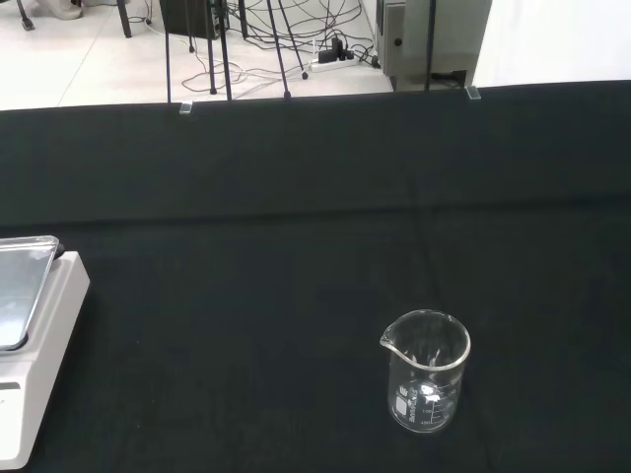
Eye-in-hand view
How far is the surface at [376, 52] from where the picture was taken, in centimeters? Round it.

About 278 cm.

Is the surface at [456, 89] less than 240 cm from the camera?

yep

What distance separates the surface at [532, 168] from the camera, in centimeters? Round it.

87 cm or so.

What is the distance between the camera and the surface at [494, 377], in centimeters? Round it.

Approximately 60 cm.

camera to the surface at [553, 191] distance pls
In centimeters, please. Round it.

83 cm, roughly.

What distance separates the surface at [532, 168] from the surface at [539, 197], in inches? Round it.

Estimated: 3 in.

